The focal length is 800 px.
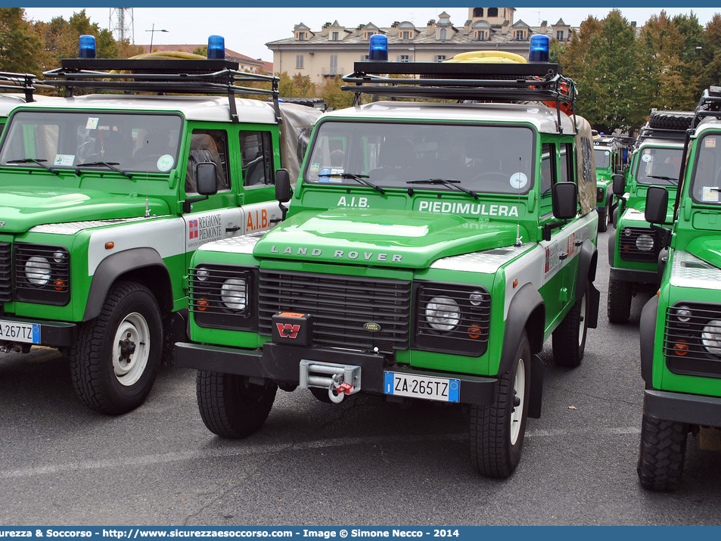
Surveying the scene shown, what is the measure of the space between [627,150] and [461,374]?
26087 millimetres

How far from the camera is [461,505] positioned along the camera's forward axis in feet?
14.4

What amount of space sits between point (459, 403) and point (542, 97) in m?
2.77

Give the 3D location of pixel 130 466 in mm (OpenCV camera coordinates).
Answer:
(-1402, 1195, 4872)

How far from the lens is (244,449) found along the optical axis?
5.15 metres

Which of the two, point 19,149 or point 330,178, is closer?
point 330,178

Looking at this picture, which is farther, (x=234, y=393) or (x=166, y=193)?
(x=166, y=193)

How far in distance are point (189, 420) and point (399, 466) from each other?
1.65 meters

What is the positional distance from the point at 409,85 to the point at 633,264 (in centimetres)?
379

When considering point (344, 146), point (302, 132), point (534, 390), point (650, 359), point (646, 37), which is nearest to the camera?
point (650, 359)

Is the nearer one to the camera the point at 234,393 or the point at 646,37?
the point at 234,393

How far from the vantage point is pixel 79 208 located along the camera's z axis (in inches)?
229

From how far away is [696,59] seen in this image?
55920 mm

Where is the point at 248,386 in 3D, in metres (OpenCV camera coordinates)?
(-0.73, 0.76, 5.21)

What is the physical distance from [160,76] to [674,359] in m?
5.37

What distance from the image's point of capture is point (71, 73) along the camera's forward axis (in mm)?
7677

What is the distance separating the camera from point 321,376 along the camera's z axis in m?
4.37

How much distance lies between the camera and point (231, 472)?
15.8 feet

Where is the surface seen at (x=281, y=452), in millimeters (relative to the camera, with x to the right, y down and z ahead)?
(-504, 1167, 5104)

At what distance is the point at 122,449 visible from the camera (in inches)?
203

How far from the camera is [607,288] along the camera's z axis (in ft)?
38.2

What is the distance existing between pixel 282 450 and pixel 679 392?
246 cm

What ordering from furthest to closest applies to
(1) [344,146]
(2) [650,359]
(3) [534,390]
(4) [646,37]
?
(4) [646,37]
(1) [344,146]
(3) [534,390]
(2) [650,359]
